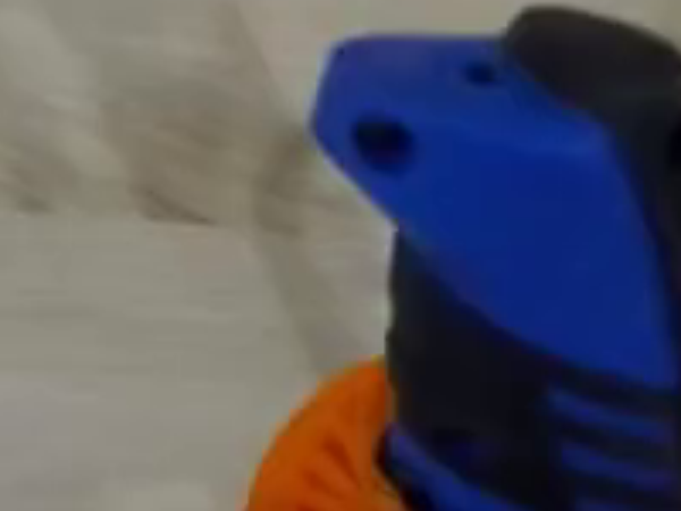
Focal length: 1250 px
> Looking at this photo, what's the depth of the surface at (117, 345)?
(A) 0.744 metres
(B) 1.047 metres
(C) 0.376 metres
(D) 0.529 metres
C
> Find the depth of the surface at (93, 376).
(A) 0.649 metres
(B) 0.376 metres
B
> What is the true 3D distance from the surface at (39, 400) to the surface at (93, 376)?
0.017 metres
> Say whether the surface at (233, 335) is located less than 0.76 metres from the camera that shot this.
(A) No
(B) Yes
B
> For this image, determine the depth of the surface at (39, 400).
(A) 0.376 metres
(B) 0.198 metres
A
